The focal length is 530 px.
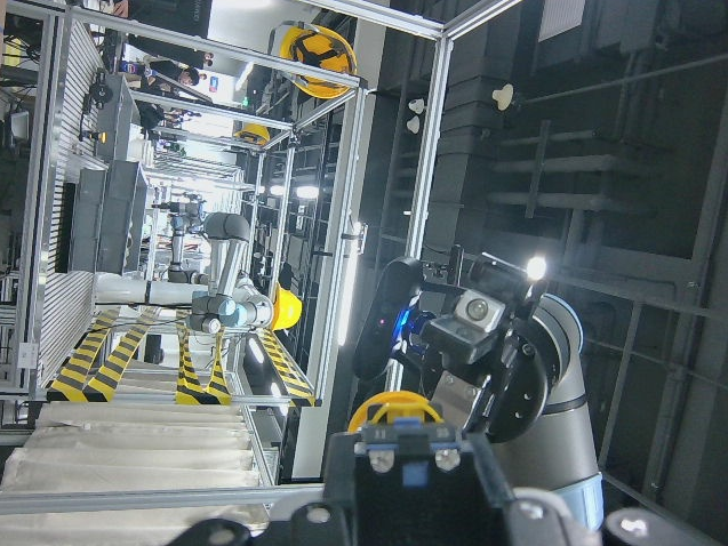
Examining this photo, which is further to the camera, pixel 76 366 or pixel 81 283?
pixel 81 283

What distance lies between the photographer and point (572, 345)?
39.5 cm

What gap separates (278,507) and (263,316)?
256.9 centimetres

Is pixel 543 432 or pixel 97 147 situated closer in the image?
pixel 543 432

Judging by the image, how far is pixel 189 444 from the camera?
276.8 cm

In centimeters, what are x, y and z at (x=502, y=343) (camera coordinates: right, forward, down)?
(6.3, 24.0, 3.2)

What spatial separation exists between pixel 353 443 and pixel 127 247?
1.863 meters

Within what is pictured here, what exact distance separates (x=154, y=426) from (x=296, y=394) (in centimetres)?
123.7

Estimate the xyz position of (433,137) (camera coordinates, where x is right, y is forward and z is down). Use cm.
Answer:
(16.6, 126.1, -32.2)

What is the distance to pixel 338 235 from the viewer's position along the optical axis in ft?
6.747

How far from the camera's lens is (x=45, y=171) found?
1.545 m

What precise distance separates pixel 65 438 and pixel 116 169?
5.106 ft

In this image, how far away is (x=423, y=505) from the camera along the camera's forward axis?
0.113 metres

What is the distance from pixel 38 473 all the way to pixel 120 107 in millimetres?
1607

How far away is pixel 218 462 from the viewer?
105.08 inches

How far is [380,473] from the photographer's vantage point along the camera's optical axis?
11.7cm

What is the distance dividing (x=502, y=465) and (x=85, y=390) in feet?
5.296

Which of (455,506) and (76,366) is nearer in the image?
(455,506)

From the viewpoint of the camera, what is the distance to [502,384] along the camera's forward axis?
0.257 meters

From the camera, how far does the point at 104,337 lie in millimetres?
2369

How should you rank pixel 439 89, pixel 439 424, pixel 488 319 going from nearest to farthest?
pixel 439 424
pixel 488 319
pixel 439 89

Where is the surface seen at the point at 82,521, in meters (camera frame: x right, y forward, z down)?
(-1.030, 1.936, 0.911)

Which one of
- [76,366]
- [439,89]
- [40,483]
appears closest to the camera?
[439,89]
